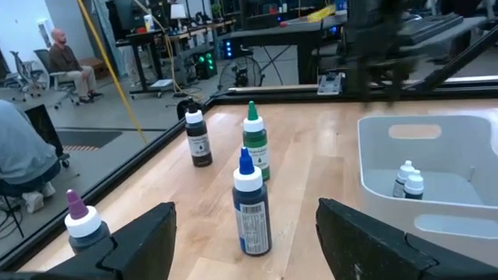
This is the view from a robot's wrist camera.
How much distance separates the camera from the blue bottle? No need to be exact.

About 28 cm.

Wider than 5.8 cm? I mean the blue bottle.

No.

